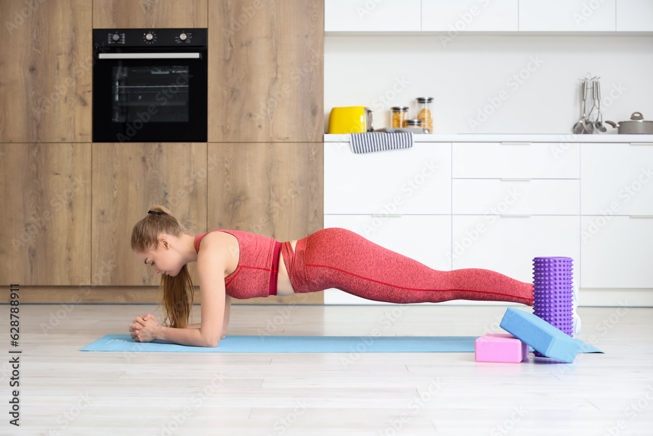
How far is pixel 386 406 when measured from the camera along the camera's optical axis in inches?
50.9

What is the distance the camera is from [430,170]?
341cm

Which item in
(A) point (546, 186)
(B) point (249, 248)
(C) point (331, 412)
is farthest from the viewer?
(A) point (546, 186)

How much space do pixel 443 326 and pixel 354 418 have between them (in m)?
1.45

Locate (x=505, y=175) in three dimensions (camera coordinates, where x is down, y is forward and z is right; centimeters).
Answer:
(-25, 341, 106)

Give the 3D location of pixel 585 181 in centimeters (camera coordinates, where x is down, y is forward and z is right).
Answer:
(-21, 339, 152)

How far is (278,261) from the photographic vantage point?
6.68 ft

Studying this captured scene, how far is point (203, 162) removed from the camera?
3.42m

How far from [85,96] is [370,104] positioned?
1837 millimetres

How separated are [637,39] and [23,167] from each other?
13.3 feet

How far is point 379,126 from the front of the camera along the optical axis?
13.2 feet

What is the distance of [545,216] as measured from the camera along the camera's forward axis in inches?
134

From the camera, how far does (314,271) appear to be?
2.00 metres

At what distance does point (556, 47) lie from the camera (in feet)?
13.1

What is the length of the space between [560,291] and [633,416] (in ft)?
2.28

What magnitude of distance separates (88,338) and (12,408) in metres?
0.96

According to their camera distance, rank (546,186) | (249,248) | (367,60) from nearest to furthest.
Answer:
(249,248) < (546,186) < (367,60)

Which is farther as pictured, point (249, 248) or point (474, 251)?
point (474, 251)

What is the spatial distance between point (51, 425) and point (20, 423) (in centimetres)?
7

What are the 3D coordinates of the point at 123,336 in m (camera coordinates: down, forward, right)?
(0.45, 2.19, -0.77)

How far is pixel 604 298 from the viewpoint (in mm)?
3412

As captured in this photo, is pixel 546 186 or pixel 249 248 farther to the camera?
pixel 546 186

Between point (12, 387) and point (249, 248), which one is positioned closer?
point (12, 387)
